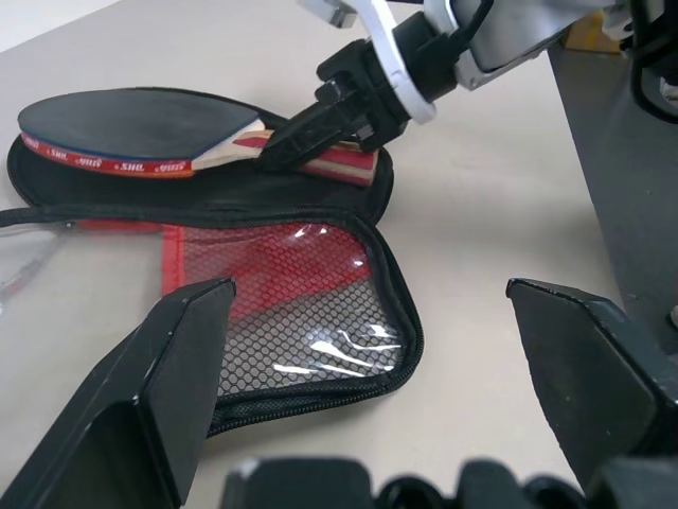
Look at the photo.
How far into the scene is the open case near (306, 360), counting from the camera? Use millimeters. I'd say 190 mm.
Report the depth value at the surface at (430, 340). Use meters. 0.211 m from the camera.
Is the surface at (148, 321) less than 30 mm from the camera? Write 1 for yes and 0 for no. 0
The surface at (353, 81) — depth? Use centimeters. The camera is 23.5 cm from the surface at (353, 81).
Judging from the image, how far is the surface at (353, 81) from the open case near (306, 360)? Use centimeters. ~15.5 cm
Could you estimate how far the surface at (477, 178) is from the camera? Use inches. I'd estimate 12.3 in.
